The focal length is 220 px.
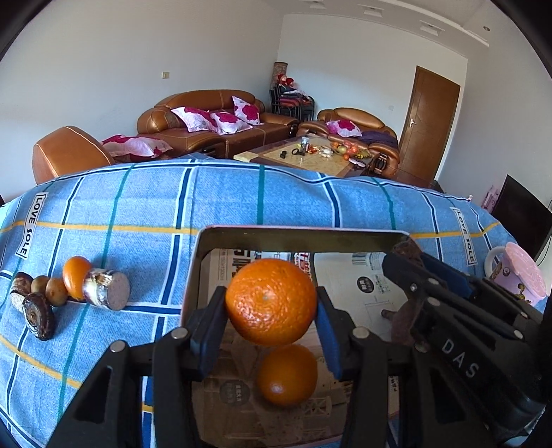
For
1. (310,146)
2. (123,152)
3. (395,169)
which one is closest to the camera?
(123,152)

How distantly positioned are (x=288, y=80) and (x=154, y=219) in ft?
13.35

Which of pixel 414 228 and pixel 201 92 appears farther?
pixel 201 92

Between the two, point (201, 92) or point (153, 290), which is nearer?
point (153, 290)

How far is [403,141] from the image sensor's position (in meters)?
3.27

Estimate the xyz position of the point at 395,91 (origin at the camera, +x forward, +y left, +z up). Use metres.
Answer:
(2.878, -2.127, 2.383)

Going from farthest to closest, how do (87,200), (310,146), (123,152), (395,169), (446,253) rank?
(395,169), (310,146), (123,152), (446,253), (87,200)

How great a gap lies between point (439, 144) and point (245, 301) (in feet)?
14.55

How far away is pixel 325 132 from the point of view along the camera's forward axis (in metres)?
2.90

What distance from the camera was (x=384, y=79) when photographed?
285.4 centimetres

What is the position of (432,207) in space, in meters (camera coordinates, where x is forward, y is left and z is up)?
(0.244, -0.219, 0.027)

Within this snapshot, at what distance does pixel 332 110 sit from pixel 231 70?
70.82 inches

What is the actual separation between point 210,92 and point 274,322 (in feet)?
9.62

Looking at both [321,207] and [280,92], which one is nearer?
[321,207]

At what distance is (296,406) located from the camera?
0.326ft

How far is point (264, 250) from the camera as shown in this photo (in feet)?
0.62

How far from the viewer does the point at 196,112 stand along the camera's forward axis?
185.4 cm

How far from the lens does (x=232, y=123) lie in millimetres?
2153

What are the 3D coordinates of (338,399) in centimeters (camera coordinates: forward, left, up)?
(10.4, -4.3, -11.5)

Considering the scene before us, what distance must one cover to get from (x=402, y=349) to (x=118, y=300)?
18.8cm

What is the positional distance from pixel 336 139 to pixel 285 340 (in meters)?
2.97

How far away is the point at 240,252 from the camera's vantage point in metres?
0.18

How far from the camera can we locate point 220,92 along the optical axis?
242.8cm
